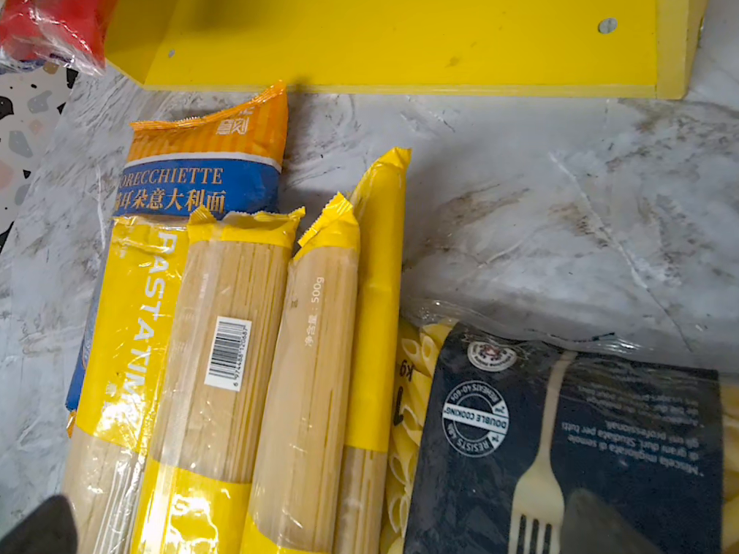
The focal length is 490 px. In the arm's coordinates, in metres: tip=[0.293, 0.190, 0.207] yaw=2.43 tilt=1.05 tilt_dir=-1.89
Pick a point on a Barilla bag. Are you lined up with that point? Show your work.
Barilla bag: pixel (615, 450)
Spot straight below the gripper: (501, 505)
Offset right in the image ≈ 0.044 m
Offset up in the image ≈ 0.017 m
Image right, in the arm's axes = (cos(yaw), sin(yaw)) = (cos(2.43), sin(2.43)) = (-0.757, 0.653)
Image up, in the arm's axes = (-sin(yaw), cos(yaw)) = (-0.653, -0.757)
Move = offset right * image right + offset up * image up = 0.044 * (-0.757, 0.653) + 0.017 * (-0.653, -0.757) = (-0.044, 0.016) m
New position = tip + move = (0.293, 0.190) + (-0.044, 0.016) = (0.249, 0.206) m
Distance to move = sqrt((-0.044)^2 + 0.016^2) = 0.047 m
Lined up (within 0.02 m)? 0.047 >= 0.02, so no
